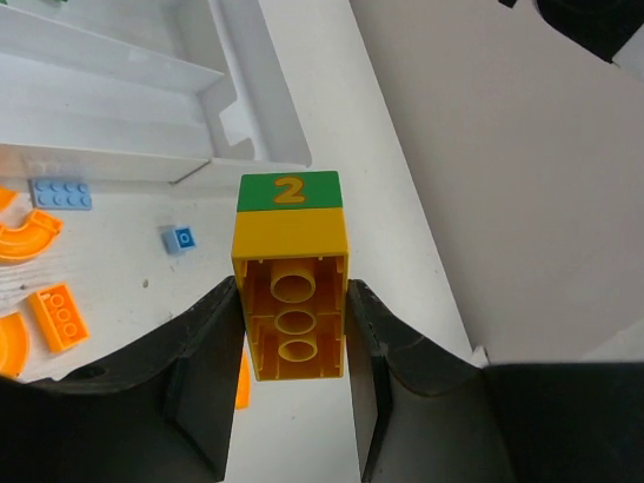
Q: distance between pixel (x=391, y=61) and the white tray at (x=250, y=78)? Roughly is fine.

0.45 metres.

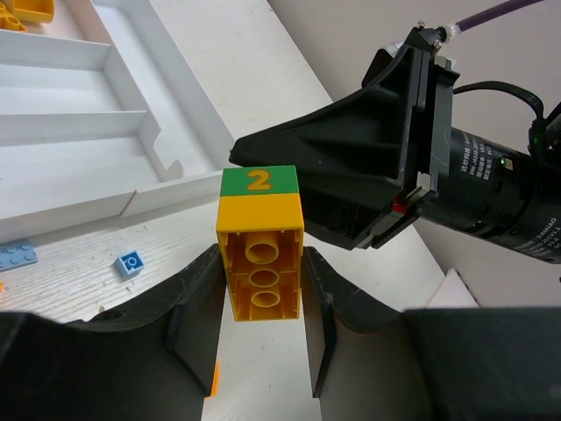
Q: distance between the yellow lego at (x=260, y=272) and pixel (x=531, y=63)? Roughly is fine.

0.62 metres.

